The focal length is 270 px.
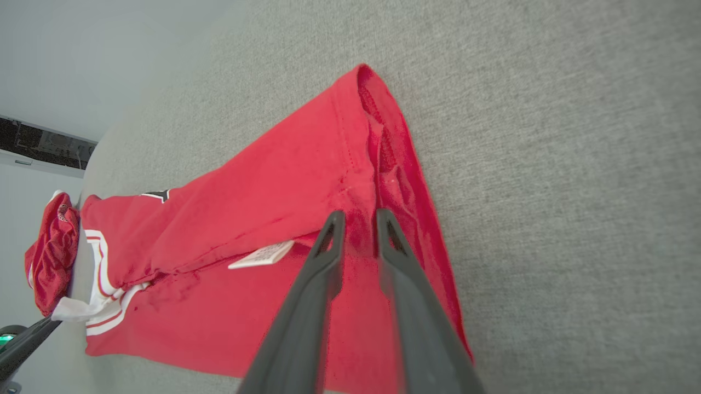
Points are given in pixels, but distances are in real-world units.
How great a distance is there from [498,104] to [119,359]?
42.8 cm

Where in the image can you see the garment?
[263, 197]

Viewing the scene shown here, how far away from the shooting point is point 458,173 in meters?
0.119

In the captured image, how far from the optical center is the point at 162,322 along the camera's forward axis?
0.214 m

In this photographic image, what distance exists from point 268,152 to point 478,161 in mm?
110

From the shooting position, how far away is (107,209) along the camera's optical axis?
0.294 meters

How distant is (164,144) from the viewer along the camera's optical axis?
11.82 inches

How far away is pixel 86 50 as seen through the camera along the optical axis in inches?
26.46

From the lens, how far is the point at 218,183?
0.560 feet

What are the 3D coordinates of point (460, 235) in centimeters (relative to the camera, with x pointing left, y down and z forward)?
(-4.7, 1.7, 11.4)

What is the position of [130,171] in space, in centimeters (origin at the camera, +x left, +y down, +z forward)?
(29.0, -3.3, 35.0)

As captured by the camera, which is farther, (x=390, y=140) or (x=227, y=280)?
(x=227, y=280)

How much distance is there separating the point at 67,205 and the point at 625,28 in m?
0.779

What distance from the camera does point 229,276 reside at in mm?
175

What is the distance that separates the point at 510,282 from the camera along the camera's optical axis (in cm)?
10.2

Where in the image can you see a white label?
(262, 255)

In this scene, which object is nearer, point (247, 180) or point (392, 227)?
point (392, 227)

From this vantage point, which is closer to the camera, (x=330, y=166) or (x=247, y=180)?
(x=330, y=166)

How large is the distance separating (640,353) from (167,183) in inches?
13.60
